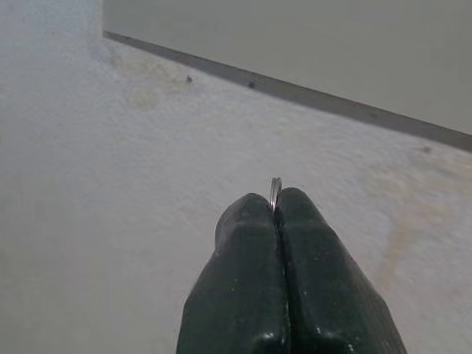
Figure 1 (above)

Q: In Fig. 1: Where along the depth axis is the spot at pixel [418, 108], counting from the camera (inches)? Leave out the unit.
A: 8.1
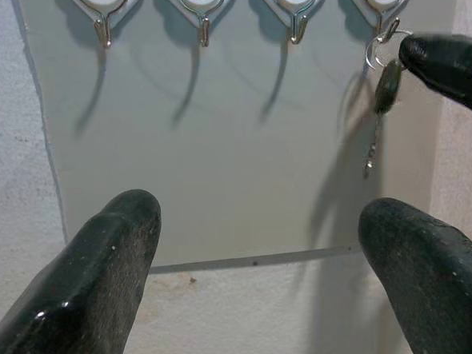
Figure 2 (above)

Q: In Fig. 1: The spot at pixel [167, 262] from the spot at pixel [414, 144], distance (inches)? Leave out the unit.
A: 9.0
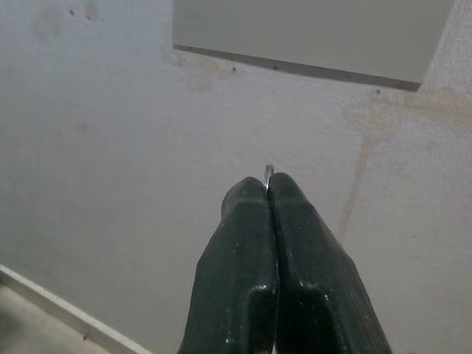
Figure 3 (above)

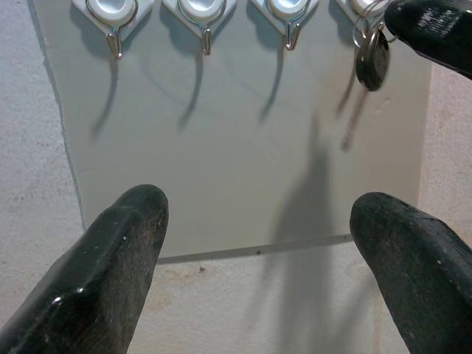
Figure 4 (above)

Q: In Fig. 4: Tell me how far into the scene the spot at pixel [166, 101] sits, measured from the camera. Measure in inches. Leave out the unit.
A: 8.9
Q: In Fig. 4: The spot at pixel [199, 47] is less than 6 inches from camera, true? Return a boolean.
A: false
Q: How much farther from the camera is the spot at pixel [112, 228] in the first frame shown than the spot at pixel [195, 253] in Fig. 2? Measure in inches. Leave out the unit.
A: 4.8
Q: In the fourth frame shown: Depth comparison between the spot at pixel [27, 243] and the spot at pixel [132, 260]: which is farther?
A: spot at pixel [27, 243]
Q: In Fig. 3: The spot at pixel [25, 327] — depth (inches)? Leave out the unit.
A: 33.1
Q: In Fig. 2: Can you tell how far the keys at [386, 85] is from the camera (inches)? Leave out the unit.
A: 8.6
